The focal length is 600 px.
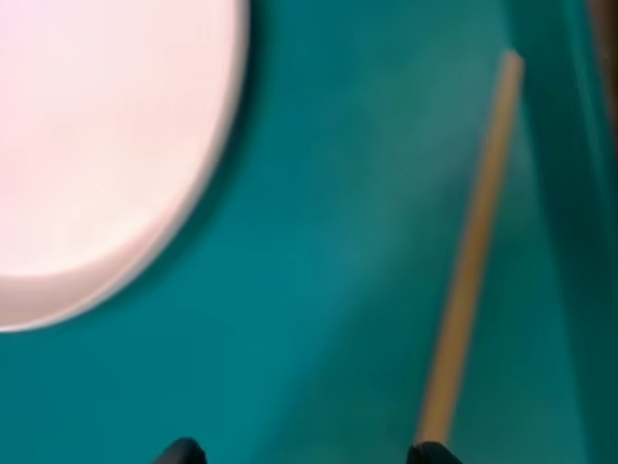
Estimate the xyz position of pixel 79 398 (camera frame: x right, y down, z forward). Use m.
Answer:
(-0.082, 0.060, 0.208)

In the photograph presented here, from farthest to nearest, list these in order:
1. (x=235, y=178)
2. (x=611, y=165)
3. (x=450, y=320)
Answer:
(x=235, y=178)
(x=450, y=320)
(x=611, y=165)

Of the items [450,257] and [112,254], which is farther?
[112,254]

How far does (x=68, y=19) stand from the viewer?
204 millimetres

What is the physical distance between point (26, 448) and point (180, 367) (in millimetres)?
74

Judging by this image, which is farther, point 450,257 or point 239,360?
point 239,360

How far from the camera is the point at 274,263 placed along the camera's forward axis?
0.610ft

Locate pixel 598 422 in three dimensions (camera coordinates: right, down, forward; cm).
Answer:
(7.7, 5.1, 15.6)

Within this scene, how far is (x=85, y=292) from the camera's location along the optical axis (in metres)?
0.198

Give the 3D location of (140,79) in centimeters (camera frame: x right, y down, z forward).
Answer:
(-5.5, -5.0, 19.6)

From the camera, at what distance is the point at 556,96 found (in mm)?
155

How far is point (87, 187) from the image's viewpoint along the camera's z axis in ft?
0.663

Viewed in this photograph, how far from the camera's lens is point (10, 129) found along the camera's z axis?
0.692 ft

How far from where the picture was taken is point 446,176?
170 millimetres

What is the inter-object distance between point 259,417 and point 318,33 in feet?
0.395

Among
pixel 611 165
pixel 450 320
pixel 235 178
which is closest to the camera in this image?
pixel 611 165

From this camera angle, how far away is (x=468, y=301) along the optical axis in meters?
0.167

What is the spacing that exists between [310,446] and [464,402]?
1.95 inches

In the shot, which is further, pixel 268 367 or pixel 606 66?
pixel 268 367

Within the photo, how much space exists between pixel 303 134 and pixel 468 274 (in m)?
0.064

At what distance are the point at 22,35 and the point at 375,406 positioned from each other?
17.4 centimetres

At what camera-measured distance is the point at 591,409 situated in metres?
0.158

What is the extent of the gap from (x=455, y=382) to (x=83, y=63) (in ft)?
0.520
